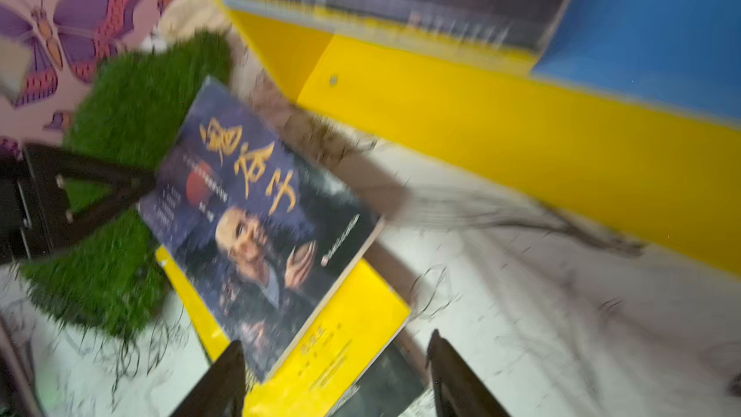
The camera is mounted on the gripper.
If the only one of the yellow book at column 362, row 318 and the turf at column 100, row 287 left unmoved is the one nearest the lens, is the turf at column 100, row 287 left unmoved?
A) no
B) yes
A
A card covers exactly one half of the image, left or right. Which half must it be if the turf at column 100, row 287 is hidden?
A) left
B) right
A
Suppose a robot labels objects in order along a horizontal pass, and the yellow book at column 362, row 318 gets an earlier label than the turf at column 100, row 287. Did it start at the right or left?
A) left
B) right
B
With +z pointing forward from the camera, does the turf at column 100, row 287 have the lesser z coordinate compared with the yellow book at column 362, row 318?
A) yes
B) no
B
